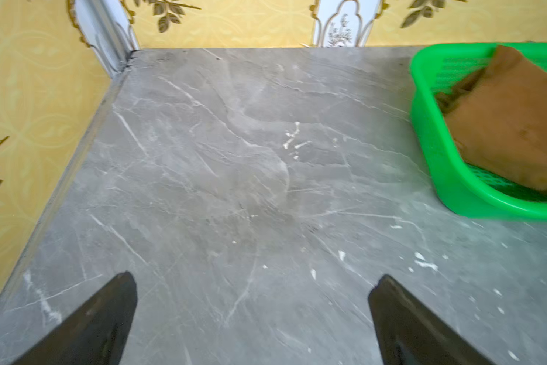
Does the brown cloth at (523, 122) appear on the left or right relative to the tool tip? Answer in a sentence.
Horizontally, the brown cloth at (523, 122) is offset from the gripper to the right.
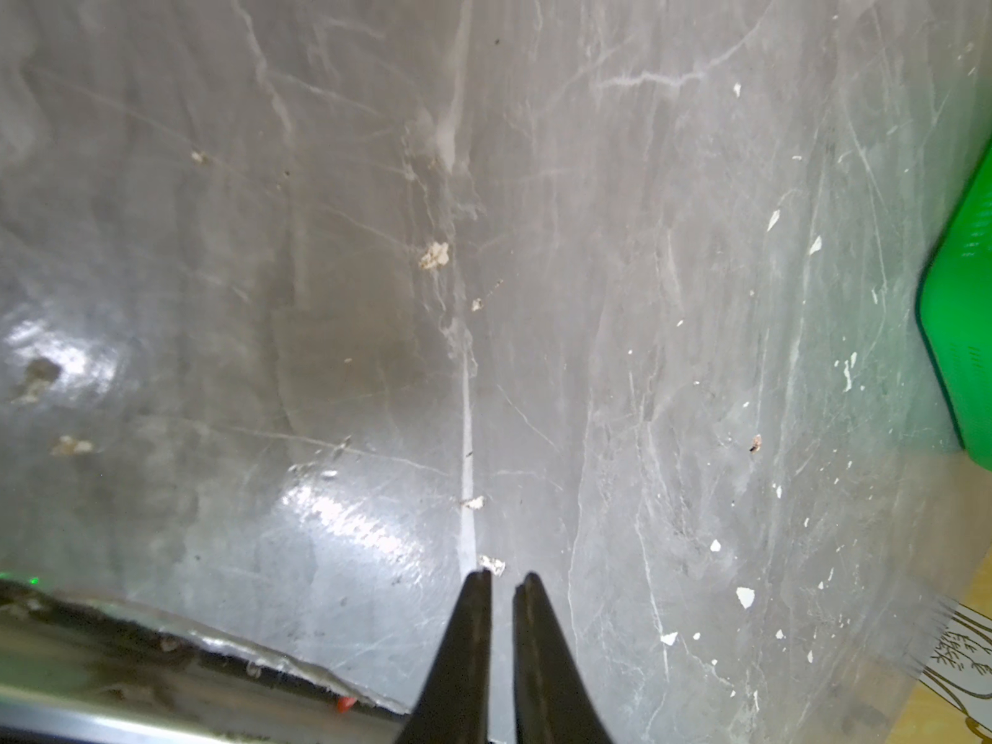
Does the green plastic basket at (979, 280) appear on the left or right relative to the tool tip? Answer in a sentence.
Horizontally, the green plastic basket at (979, 280) is offset from the gripper to the right.
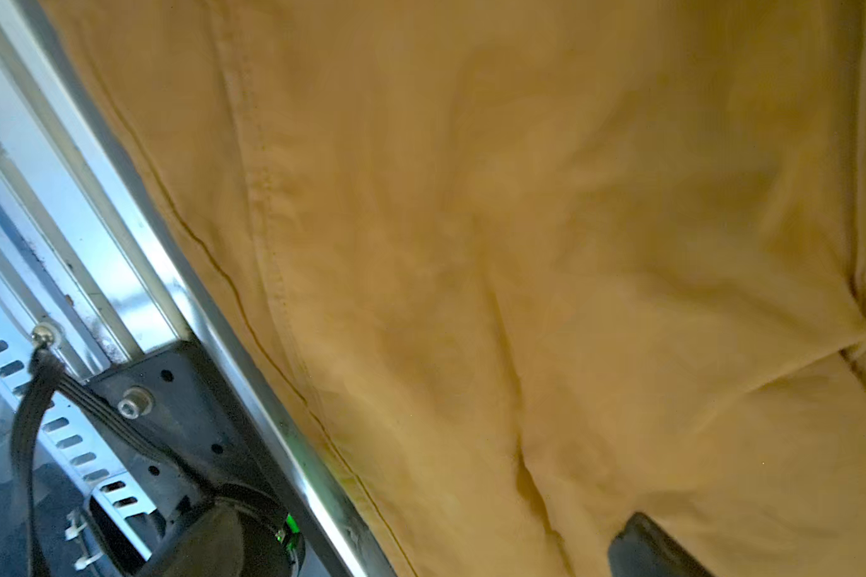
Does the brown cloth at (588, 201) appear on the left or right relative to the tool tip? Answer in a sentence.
Horizontally, the brown cloth at (588, 201) is offset from the gripper to the right.
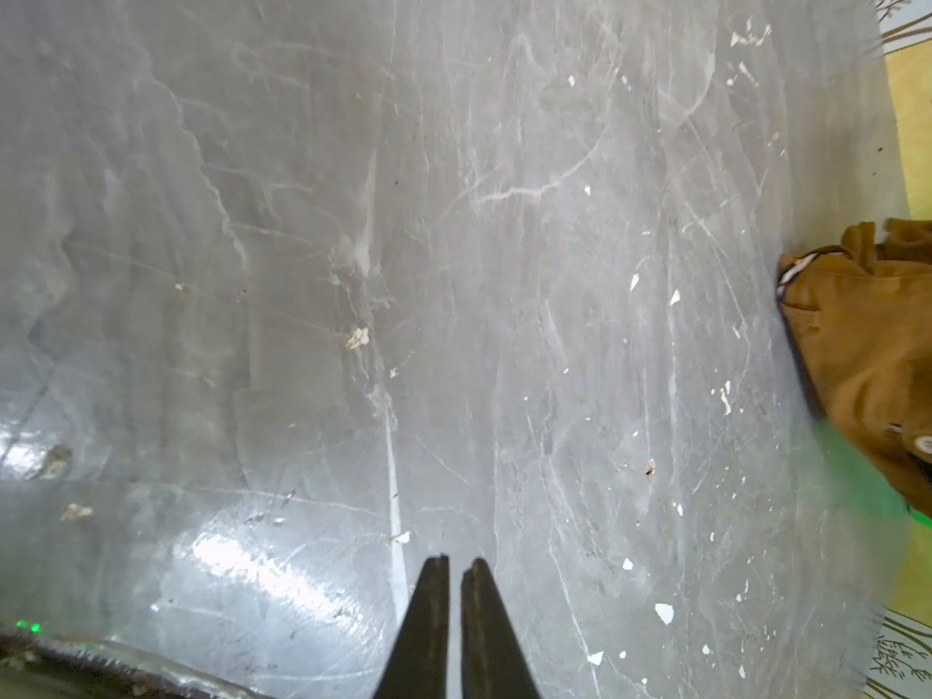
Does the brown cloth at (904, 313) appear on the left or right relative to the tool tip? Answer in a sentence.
Horizontally, the brown cloth at (904, 313) is offset from the gripper to the right.
